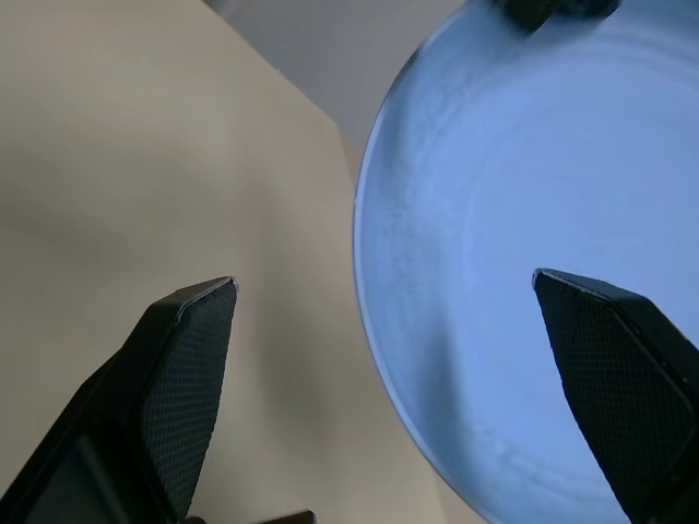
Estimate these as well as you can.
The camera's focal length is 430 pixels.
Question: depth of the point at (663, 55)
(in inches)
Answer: 6.4 inches

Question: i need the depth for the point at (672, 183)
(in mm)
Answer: 150 millimeters

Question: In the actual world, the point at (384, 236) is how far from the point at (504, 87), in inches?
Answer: 2.9 inches

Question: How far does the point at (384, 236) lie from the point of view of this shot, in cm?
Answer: 12.8 centimeters

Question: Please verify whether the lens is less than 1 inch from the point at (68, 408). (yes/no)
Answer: no

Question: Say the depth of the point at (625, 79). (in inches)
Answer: 6.4 inches

